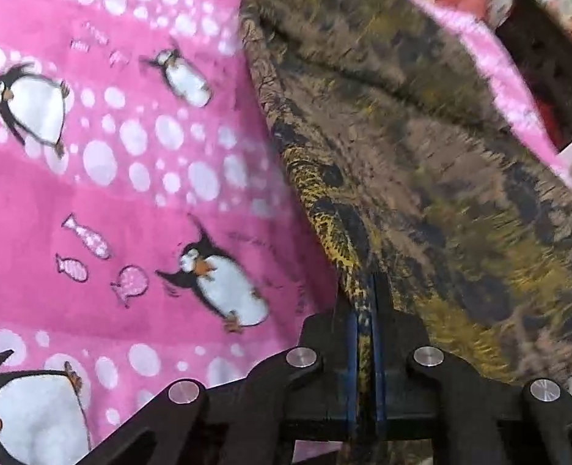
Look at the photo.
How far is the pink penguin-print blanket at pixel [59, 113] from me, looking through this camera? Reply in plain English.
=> 16.1 centimetres, roughly.
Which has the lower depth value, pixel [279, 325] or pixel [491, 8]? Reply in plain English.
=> Pixel [279, 325], by the look of it.
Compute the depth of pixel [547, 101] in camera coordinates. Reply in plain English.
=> Maybe 111.9 centimetres.
